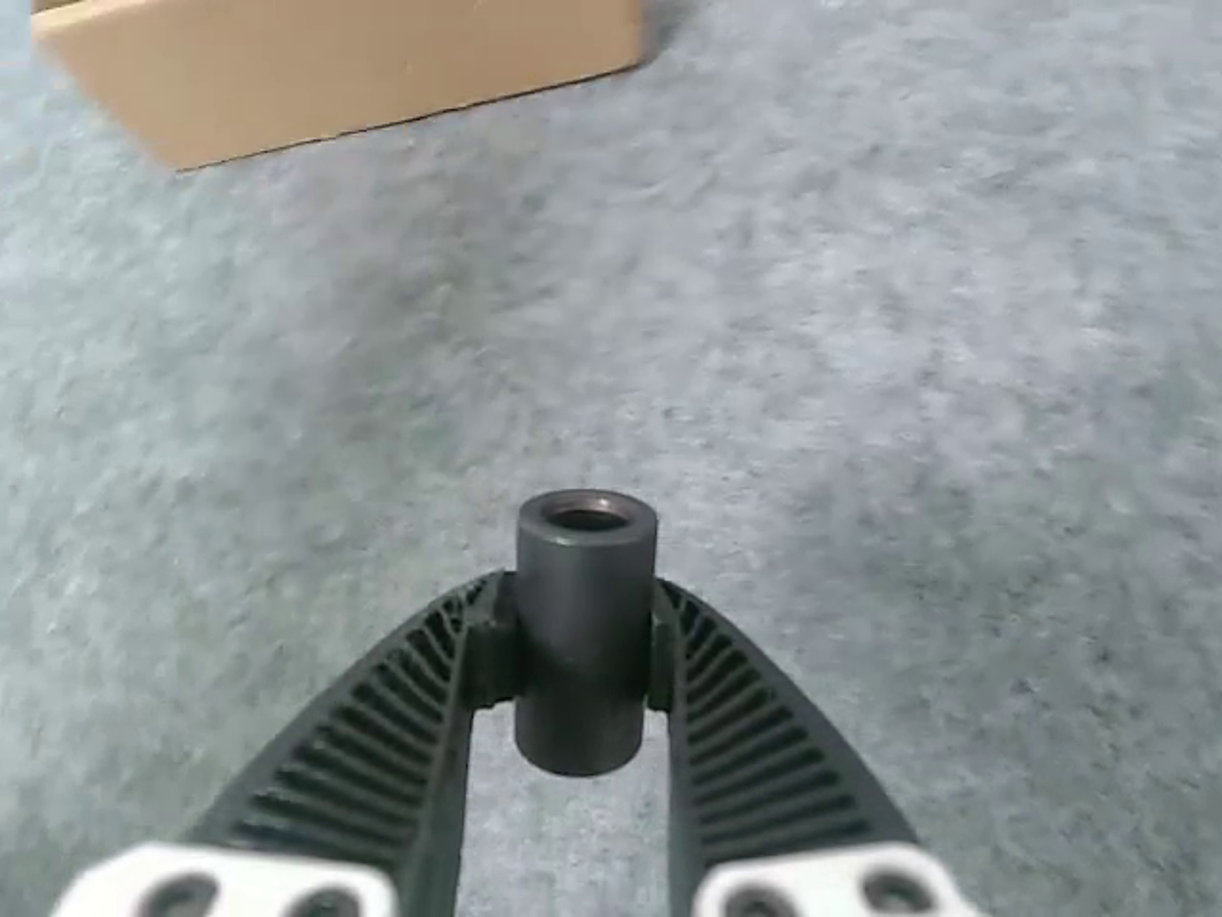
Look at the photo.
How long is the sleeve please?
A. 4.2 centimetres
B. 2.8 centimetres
A. 4.2 centimetres
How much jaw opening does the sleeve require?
1.8 centimetres.
